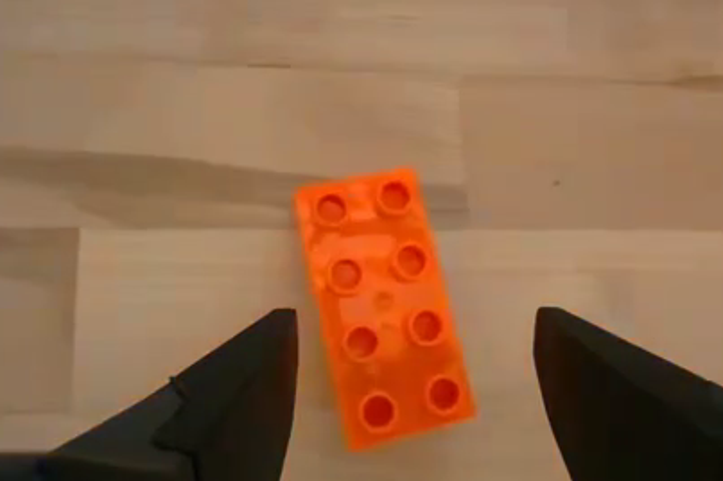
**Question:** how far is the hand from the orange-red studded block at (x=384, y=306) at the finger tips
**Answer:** About 35 millimeters

